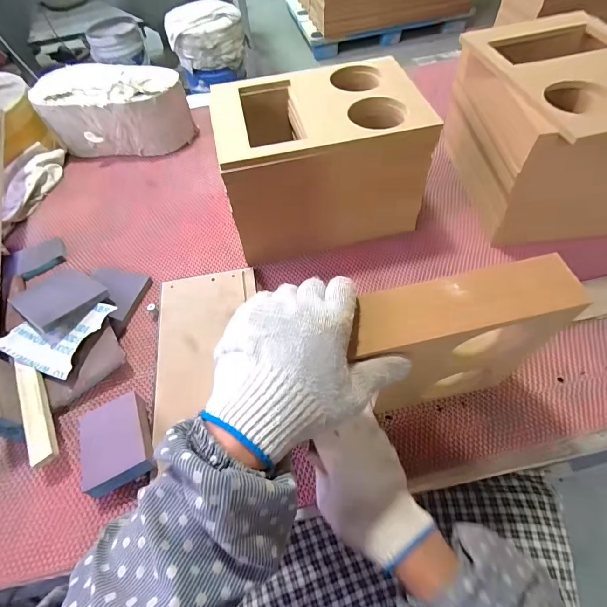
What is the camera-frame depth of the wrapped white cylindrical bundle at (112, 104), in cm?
78.2
